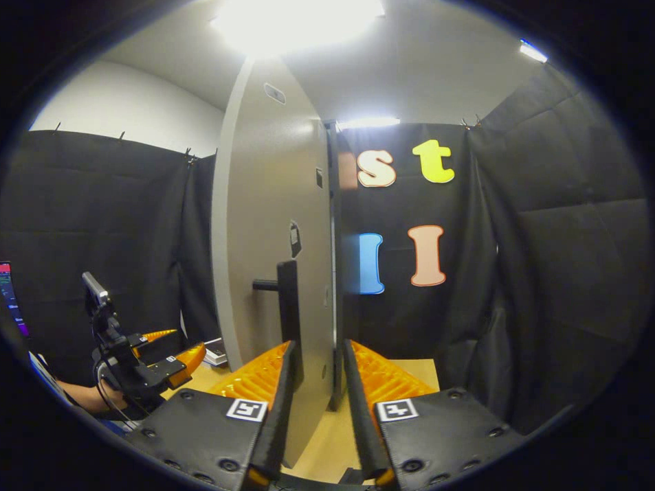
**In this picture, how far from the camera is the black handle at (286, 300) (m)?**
0.16 meters or so.

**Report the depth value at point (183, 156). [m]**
Approximately 1.28 meters.

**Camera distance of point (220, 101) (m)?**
1.86 meters.

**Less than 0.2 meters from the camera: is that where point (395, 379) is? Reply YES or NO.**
YES.

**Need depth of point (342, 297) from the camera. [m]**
0.47 meters, roughly.

